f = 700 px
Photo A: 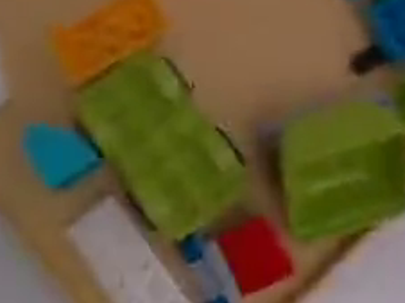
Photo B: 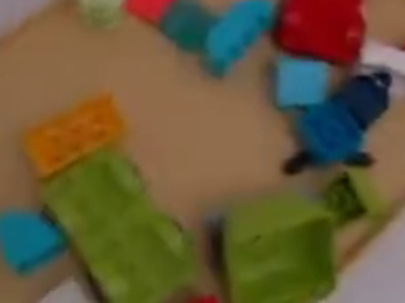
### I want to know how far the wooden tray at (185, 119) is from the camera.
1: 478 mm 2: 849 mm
1

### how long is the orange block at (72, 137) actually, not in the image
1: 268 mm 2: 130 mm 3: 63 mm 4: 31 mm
3

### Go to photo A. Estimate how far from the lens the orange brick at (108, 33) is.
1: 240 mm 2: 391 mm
2

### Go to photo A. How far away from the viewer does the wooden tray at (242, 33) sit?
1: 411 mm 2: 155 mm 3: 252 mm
1

